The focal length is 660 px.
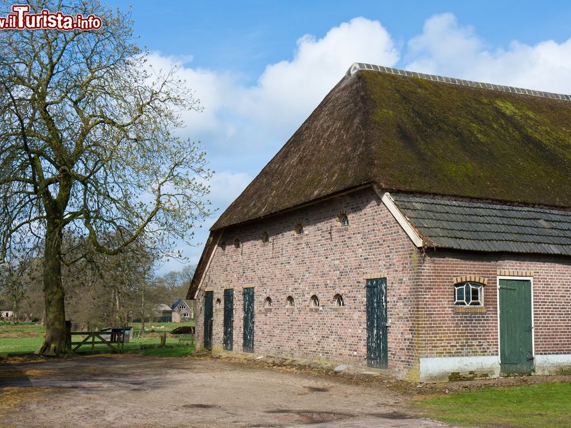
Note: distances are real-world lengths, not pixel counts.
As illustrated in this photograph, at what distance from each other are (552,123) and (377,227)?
9478 millimetres

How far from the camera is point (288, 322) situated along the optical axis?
784 inches

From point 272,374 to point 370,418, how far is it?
23.7 feet

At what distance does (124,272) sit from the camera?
22.8 metres

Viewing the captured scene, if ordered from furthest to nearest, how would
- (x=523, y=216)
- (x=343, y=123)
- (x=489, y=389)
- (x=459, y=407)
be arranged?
(x=343, y=123), (x=523, y=216), (x=489, y=389), (x=459, y=407)

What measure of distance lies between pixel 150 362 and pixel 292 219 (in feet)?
22.5

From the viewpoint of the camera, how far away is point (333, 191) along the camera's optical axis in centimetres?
1676

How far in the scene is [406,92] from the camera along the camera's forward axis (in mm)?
20265

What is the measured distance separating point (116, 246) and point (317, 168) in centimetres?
846

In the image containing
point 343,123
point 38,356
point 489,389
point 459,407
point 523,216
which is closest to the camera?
point 459,407

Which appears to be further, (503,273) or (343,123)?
(343,123)

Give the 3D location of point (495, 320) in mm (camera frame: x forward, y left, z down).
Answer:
(15036, -4823, 2444)

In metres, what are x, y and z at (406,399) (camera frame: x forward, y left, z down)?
(12.59, -2.32, 3.56)

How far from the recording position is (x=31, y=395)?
12.3 meters

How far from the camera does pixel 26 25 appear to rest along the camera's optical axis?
21607 millimetres

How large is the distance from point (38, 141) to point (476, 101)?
48.0 ft

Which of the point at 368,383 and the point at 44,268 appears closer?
the point at 368,383

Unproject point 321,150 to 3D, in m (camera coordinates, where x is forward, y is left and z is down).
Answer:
(19.91, -1.08, -1.92)

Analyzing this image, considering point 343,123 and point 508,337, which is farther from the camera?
point 343,123

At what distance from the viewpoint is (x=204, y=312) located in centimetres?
2598

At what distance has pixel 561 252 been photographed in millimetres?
15723

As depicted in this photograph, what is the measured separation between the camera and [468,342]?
14.7 m

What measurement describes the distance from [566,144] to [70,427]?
17174 millimetres
